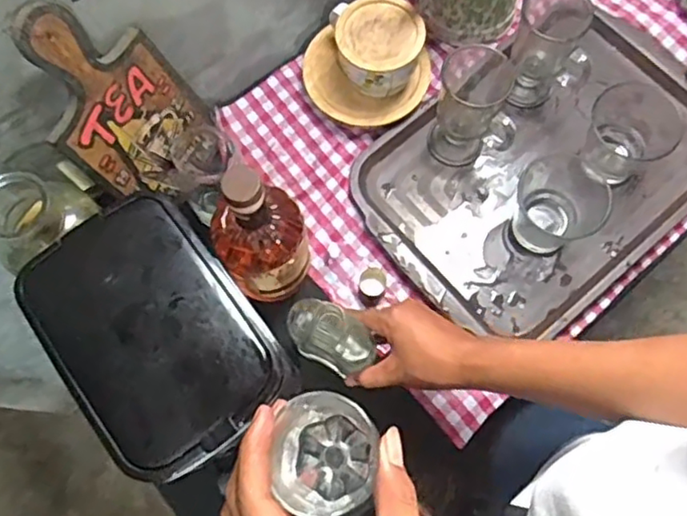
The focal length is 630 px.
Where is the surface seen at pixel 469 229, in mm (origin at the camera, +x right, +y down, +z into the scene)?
(153, -35, 761)

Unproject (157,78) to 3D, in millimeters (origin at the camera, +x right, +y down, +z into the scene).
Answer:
(-194, -189, 653)

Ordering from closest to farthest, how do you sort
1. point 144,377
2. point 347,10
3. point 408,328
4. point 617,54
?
point 144,377, point 408,328, point 347,10, point 617,54

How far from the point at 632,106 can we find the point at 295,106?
0.423 meters

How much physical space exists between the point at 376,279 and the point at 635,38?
18.63 inches

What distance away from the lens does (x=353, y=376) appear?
2.001 feet

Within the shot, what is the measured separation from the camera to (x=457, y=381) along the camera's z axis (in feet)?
1.820

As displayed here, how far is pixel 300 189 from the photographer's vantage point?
77.4cm

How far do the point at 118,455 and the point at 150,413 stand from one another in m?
0.035

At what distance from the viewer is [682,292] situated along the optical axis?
1513mm

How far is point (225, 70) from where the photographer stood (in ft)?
2.533

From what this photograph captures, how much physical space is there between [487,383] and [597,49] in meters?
0.512

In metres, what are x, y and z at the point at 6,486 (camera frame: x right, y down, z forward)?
(-0.755, 0.510, 1.449)

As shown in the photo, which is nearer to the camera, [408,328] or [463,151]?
[408,328]

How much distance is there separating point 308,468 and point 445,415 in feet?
1.215

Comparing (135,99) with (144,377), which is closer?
(144,377)

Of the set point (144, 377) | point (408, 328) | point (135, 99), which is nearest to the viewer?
point (144, 377)

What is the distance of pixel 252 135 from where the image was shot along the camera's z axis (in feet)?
2.622

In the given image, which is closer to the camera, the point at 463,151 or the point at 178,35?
the point at 178,35

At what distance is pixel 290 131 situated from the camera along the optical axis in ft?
2.597

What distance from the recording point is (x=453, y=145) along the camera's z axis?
771mm

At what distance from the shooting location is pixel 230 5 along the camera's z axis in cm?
68.4

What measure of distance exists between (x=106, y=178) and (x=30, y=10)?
183mm
